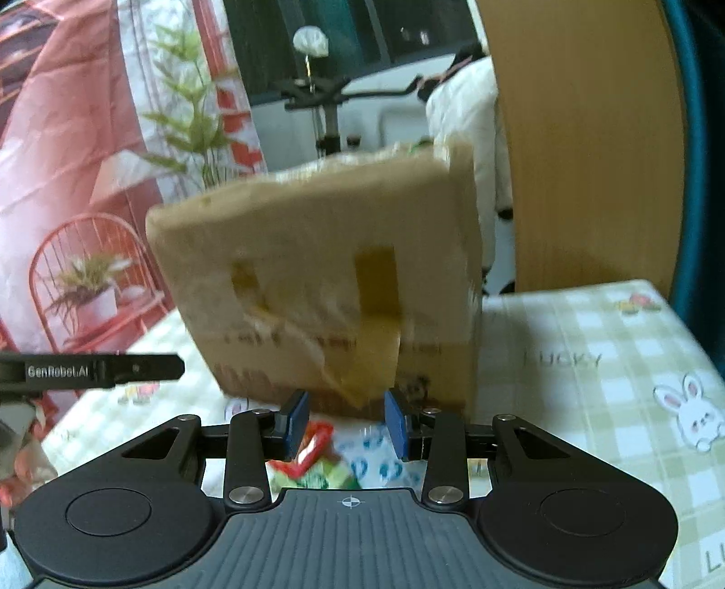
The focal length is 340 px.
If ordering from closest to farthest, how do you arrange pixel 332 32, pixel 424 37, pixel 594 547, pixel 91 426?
pixel 594 547, pixel 91 426, pixel 424 37, pixel 332 32

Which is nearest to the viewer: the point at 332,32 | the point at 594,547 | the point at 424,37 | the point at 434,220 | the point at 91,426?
the point at 594,547

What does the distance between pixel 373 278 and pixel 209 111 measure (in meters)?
1.050

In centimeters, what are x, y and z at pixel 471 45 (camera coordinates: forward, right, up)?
(60.5, 30.6, 68.2)

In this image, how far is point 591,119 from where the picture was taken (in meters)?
0.340

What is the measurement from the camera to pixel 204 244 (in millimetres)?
258

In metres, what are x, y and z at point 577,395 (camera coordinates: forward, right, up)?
(0.263, 0.216, -0.075)

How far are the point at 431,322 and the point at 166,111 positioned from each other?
106.8 cm

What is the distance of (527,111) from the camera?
40.7 centimetres

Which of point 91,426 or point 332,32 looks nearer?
point 91,426

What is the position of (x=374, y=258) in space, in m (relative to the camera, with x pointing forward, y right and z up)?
(0.213, 0.015, 0.037)

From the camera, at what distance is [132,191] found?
0.810 metres

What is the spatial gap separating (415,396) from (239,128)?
1.095 m

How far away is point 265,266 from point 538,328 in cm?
31.6

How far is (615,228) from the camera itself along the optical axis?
0.404m

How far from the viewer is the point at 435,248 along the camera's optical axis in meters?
0.195

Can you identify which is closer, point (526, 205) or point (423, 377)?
point (423, 377)

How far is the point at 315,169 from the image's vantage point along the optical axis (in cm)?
19.6

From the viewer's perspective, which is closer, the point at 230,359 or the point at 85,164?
the point at 230,359

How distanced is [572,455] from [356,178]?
0.175 metres

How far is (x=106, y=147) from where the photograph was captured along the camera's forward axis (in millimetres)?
706

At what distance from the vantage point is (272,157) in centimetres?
146.6

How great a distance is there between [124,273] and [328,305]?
3.023ft
